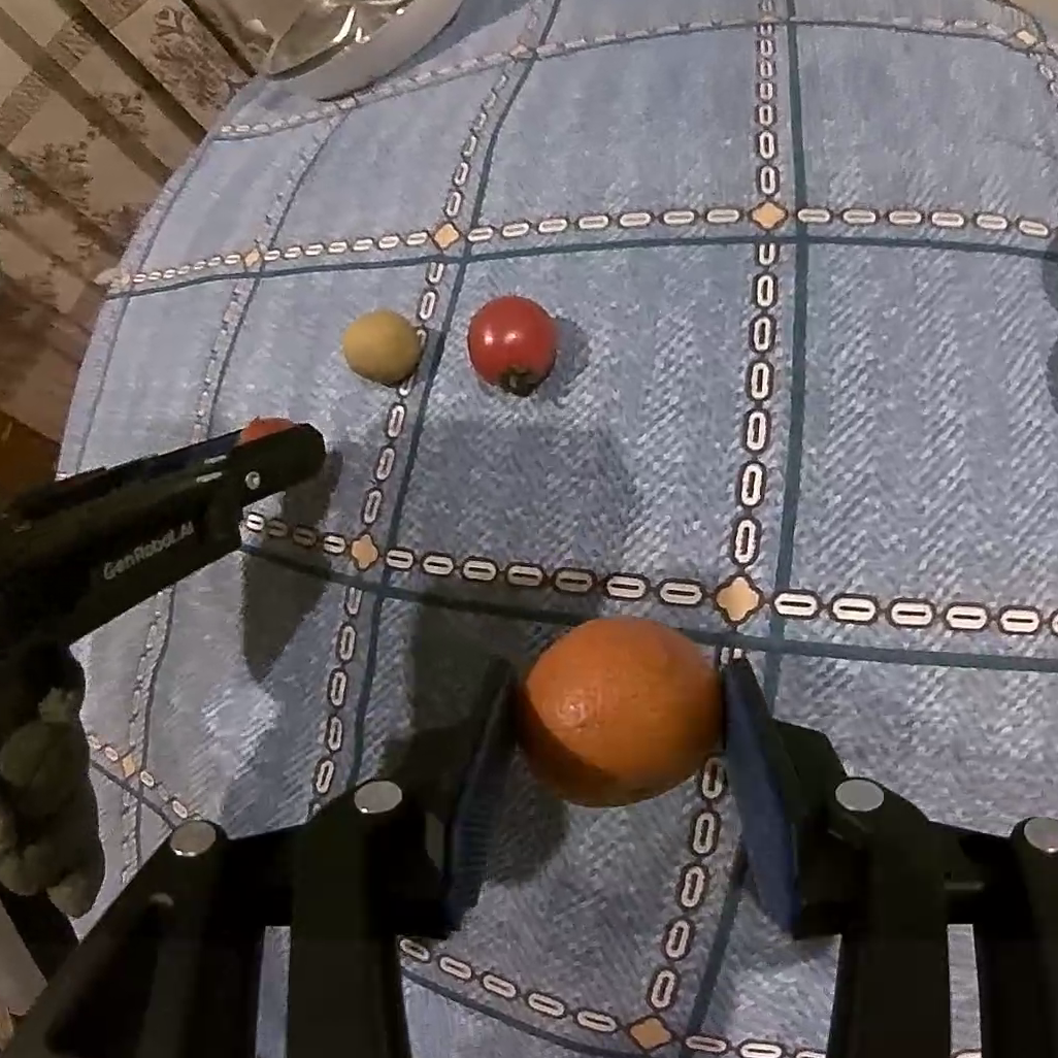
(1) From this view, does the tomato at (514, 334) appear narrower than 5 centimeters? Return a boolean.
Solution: True
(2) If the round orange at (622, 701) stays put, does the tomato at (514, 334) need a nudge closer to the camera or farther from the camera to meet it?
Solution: Closer
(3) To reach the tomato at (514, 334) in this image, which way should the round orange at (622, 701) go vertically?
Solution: Up
